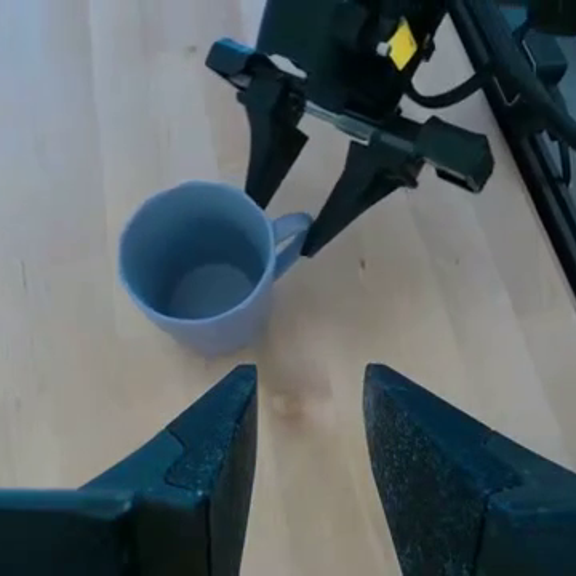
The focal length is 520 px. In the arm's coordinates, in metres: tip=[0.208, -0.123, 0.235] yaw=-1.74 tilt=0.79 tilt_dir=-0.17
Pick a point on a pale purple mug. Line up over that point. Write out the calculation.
Pale purple mug: pixel (200, 279)
Spot straight below the gripper: (279, 485)
Offset right in the picture ≈ -0.055 m
Offset up in the picture ≈ 0.140 m
Picture right, in the arm's axes = (cos(yaw), sin(yaw)) = (cos(-1.74), sin(-1.74)) = (-0.168, -0.986)
Picture up, in the arm's axes = (-sin(yaw), cos(yaw)) = (0.986, -0.168)
Move = offset right × picture right + offset up × picture up = -0.055 × (-0.168, -0.986) + 0.140 × (0.986, -0.168) = (0.147, 0.031) m
New position = tip + move = (0.208, -0.123) + (0.147, 0.031) = (0.355, -0.092) m
Length of the move = √(0.147² + 0.031²) = 0.150 m
Lined up before the move (within 0.02 m)? 0.150 ≥ 0.02, so no
